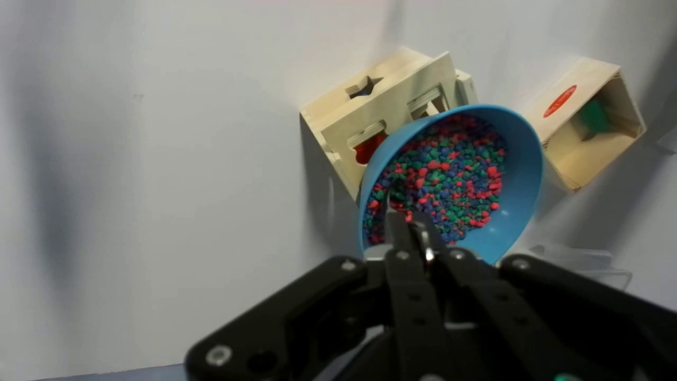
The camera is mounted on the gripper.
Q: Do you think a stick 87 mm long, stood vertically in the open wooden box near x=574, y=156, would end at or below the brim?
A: no
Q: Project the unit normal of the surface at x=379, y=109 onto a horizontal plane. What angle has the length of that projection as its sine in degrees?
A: 2°
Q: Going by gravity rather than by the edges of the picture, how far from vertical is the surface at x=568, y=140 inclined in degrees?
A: 87°
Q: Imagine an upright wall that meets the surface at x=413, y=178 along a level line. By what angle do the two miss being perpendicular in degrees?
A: 1°
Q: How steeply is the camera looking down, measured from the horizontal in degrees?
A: 56°
